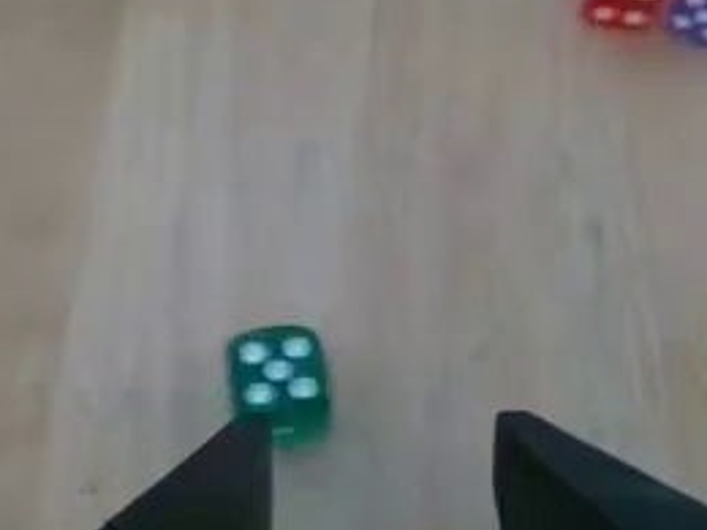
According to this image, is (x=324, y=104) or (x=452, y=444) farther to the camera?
(x=324, y=104)

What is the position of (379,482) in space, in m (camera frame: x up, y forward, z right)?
(-0.031, 0.125, 0.003)

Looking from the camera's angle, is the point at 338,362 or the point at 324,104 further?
the point at 324,104

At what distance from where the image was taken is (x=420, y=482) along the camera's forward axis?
0.13m

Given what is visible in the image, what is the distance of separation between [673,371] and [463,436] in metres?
0.03

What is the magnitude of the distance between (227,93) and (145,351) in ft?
0.16

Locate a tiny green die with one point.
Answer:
[281,381]

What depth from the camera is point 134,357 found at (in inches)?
5.17

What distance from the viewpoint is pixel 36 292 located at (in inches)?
5.31

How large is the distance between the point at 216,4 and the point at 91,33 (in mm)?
24

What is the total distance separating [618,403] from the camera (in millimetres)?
134

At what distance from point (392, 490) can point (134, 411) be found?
0.04 metres

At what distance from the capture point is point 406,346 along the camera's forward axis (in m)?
0.14

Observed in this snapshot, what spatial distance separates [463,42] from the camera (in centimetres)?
16.4

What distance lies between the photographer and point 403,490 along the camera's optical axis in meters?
0.12

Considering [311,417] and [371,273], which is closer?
[311,417]

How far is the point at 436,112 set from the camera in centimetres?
15.6

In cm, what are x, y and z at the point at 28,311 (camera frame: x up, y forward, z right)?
(-0.7, 13.3, -5.0)
